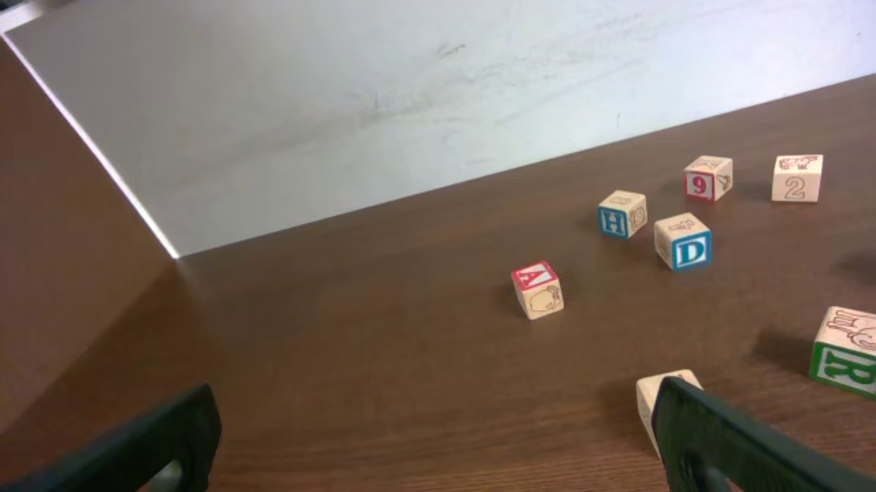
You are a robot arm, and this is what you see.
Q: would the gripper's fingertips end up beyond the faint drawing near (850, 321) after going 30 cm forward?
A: yes
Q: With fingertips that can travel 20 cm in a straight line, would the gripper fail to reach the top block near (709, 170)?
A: yes
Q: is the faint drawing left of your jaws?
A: no
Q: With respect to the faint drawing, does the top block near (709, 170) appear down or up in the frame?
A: up
